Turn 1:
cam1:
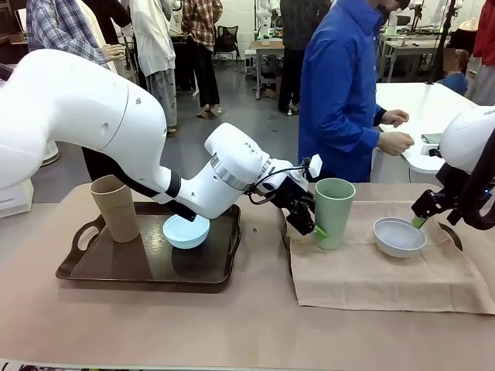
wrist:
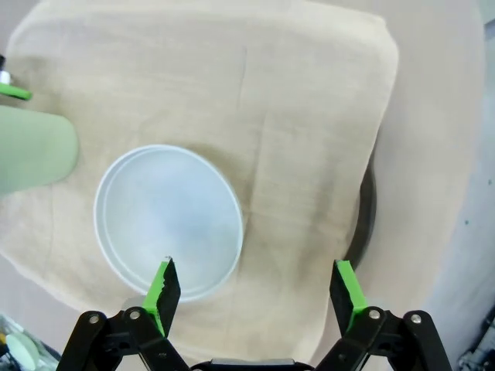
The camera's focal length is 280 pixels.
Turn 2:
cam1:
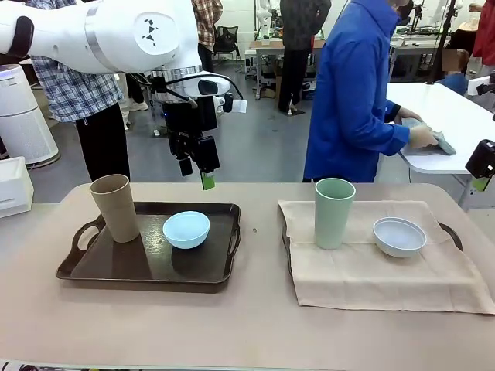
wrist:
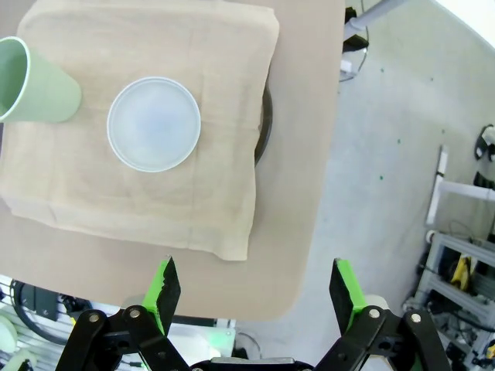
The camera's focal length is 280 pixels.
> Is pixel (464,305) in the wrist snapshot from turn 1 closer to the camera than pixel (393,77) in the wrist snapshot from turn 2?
Yes
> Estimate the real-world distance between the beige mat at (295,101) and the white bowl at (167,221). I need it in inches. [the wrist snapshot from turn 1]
About 5.6 inches
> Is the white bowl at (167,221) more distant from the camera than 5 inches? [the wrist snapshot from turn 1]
Yes
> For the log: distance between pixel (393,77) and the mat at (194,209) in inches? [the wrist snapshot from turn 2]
About 59.6 inches
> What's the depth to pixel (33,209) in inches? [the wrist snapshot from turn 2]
About 13.2 inches
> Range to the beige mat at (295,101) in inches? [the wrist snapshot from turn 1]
About 8.1 inches
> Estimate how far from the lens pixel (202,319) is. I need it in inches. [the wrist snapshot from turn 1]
About 9.4 inches
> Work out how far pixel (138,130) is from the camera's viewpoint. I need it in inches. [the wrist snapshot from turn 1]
About 9.0 inches
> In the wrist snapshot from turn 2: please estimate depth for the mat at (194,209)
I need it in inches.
About 14.7 inches
